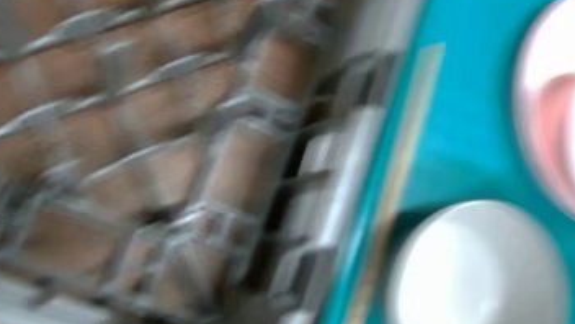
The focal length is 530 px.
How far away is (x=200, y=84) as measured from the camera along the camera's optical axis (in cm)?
31.5

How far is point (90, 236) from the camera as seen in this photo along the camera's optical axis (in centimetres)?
28.6

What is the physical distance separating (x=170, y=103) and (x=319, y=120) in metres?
0.087

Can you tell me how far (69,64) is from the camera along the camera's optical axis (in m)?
0.296

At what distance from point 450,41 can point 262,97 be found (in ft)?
0.506

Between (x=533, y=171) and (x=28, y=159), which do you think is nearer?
(x=28, y=159)

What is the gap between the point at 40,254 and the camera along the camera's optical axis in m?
0.276

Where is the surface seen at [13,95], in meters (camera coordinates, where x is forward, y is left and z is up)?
(0.285, 0.146, 0.035)

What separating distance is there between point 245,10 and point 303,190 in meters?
0.128

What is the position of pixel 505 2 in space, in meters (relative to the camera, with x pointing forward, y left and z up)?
(0.396, -0.160, 0.117)

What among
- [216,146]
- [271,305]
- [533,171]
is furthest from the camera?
[533,171]

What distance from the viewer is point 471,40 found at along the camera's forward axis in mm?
382

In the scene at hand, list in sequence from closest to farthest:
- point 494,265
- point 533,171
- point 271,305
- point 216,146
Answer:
1. point 271,305
2. point 216,146
3. point 494,265
4. point 533,171

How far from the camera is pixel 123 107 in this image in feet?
0.987

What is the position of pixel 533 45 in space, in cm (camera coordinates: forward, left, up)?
(37.7, -17.3, 8.2)

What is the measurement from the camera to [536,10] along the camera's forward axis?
40.3cm

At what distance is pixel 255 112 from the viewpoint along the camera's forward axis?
1.025 ft

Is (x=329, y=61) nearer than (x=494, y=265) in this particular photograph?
Yes

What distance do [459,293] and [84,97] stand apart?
0.875ft

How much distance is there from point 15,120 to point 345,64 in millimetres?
173

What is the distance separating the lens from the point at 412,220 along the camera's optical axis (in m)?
0.351

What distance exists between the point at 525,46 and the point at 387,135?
0.458 ft

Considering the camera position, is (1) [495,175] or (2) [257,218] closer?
(2) [257,218]
